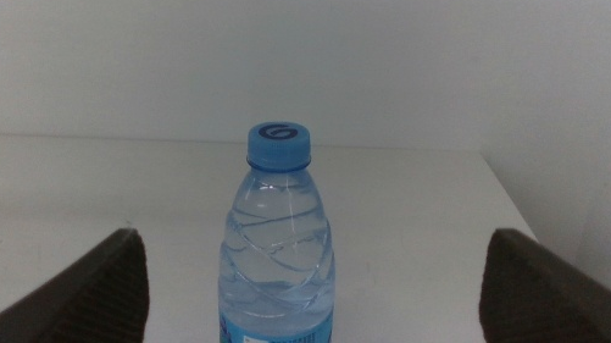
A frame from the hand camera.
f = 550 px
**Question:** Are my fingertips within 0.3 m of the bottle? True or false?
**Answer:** true

